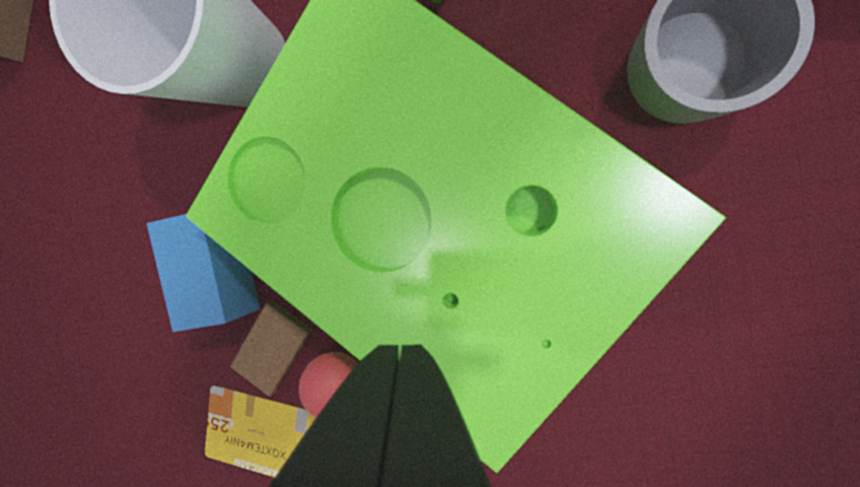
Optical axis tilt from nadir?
13 degrees.
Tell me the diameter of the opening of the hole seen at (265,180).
44mm.
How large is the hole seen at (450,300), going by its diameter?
8mm.
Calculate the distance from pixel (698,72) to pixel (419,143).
148mm.
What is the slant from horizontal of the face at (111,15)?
82 degrees.
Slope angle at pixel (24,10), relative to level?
90 degrees.
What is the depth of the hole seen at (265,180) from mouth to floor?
5mm.
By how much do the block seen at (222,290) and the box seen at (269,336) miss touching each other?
5mm.
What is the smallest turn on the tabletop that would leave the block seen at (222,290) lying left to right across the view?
78 degrees.
